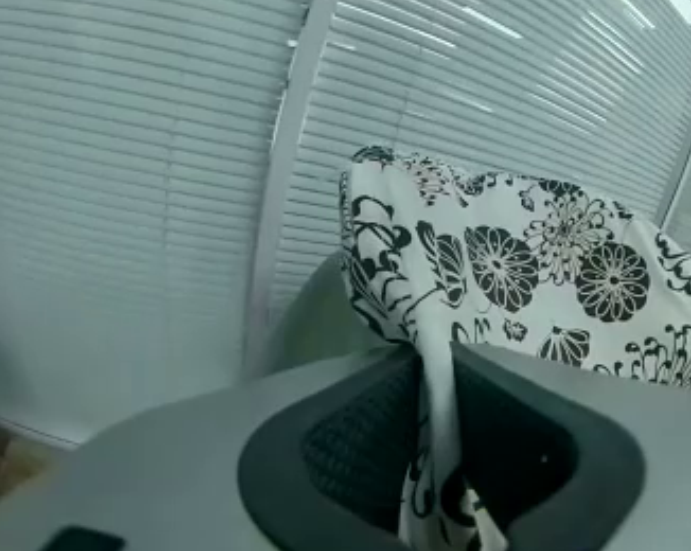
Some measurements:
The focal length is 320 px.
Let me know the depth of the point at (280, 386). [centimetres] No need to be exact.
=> Roughly 9 cm from the viewpoint.
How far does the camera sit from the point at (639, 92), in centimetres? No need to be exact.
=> The depth is 44 cm.
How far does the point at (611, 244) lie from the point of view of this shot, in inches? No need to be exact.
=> It's roughly 8 in from the lens.
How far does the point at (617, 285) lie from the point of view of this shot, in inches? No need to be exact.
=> About 8 in from the camera.
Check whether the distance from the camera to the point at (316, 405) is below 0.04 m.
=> Nope.
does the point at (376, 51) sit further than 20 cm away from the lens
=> Yep.
